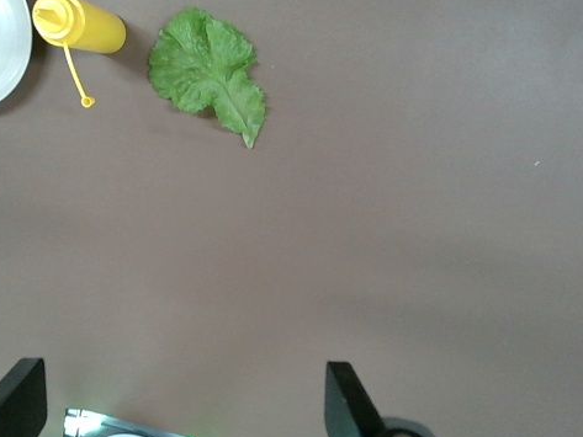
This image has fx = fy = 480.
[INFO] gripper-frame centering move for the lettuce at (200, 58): 9 mm to the left, 176 mm up
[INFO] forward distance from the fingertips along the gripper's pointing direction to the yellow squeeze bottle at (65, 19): 279 mm
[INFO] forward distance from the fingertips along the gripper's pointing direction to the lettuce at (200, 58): 408 mm
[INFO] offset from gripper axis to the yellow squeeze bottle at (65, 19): 123 mm to the left, 188 mm up
